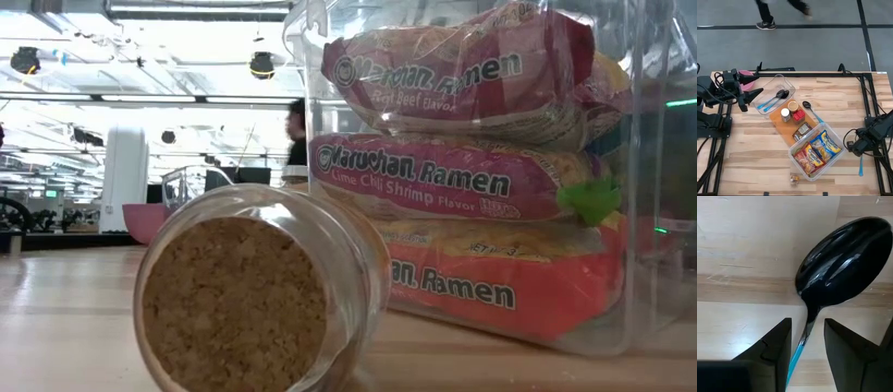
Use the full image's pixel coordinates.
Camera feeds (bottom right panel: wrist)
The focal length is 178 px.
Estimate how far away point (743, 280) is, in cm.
11.0
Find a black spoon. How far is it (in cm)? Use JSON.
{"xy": [846, 258], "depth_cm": 8.5}
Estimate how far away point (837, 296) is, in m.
0.10
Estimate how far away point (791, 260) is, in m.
0.11
